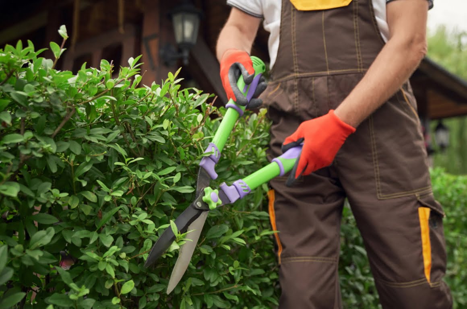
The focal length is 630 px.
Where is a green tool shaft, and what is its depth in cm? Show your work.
Position in the image: (232, 112)
Edge pixels: (217, 147), (259, 58)
Size in the image = √((259 - 217)² + (147 - 58)²) = 98 px
Actual size ≈ 20.9 cm
Distance = focal length · actual size / size in the image = 630 · 20.9 / 98 = 134.4 cm
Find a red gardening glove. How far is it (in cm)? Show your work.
Position in the image: (318, 142)
Edge pixels: (290, 176), (341, 120)
Size in the image = √((341 - 290)² + (176 - 120)²) = 76 px
Actual size ≈ 15.9 cm
Distance = focal length · actual size / size in the image = 630 · 15.9 / 76 = 131.8 cm
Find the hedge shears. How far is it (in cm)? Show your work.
Position in the image: (225, 190)
Edge pixels: (167, 293), (264, 65)
Size in the image = √((264 - 167)² + (293 - 65)²) = 248 px
Actual size ≈ 49.7 cm
Distance = focal length · actual size / size in the image = 630 · 49.7 / 248 = 126.3 cm
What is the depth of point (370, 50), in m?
1.43
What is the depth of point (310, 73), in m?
1.44
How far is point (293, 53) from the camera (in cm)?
146.3
